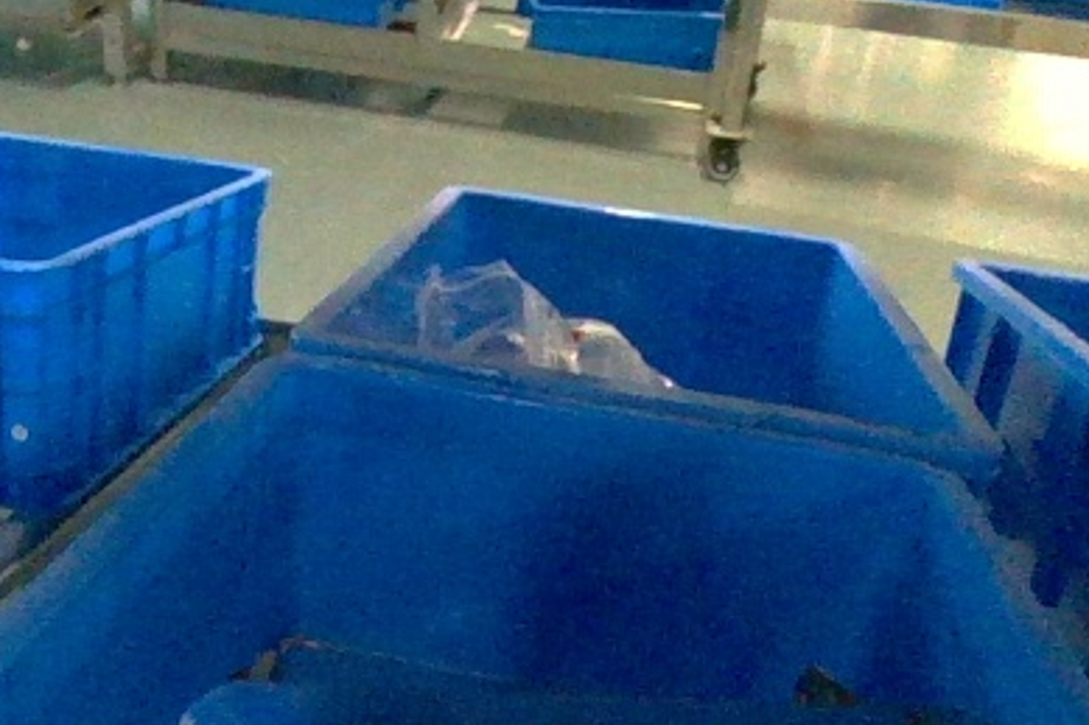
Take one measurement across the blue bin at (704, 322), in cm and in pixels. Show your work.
True size ≈ 34.9 cm
Opposite edges: (376, 257), (944, 370)
Size in the image = √((944 - 376)² + (370 - 257)²) = 579 px
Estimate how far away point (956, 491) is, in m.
0.482
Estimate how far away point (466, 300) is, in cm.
79.6
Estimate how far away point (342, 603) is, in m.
0.584
